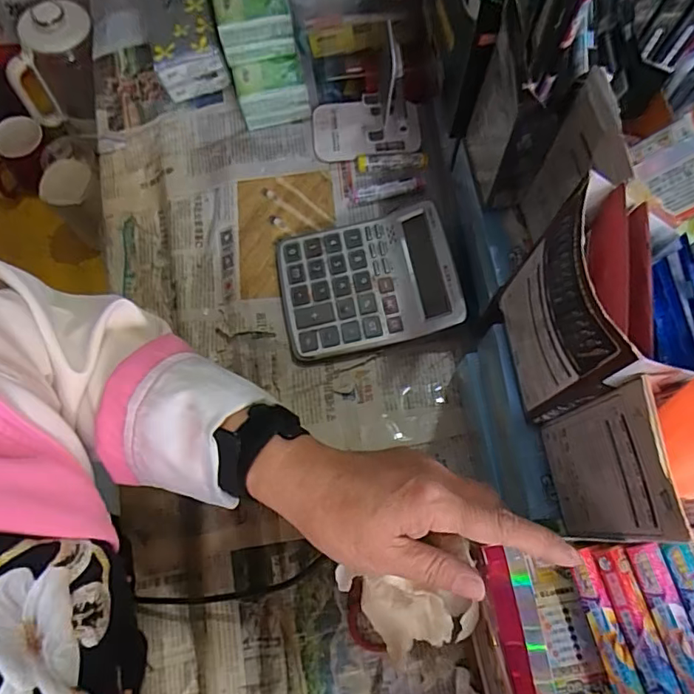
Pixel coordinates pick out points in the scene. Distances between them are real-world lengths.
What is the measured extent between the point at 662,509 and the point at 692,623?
0.074 m

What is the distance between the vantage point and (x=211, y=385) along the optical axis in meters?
0.320

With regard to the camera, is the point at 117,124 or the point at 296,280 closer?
the point at 296,280

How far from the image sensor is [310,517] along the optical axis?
28.0cm

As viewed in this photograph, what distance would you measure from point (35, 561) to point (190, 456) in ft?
0.288

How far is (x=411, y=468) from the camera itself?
28.4cm

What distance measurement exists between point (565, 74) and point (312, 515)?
1.043 feet

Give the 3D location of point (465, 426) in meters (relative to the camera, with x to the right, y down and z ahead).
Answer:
(0.111, 0.075, 0.481)

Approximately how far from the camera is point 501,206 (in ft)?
1.391

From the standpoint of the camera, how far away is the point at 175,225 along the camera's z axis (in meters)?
0.568

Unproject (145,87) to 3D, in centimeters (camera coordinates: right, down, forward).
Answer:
(-23.9, -30.7, 61.4)

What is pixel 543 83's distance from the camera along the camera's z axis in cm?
30.5

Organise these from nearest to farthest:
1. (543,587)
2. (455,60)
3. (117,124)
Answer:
(543,587) → (455,60) → (117,124)

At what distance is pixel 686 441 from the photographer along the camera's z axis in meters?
0.238

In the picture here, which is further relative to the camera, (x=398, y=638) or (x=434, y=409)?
(x=434, y=409)

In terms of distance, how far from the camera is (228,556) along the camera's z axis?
0.462 meters

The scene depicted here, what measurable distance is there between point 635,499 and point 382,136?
445 millimetres

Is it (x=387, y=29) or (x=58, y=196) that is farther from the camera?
(x=58, y=196)

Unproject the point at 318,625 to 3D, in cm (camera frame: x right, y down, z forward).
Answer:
(-2.4, 23.4, 43.1)

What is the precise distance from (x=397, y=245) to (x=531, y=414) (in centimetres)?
23.1

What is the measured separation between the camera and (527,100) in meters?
0.313

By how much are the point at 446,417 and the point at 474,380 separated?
2.20 inches

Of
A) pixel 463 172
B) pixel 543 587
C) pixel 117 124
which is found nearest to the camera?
pixel 543 587
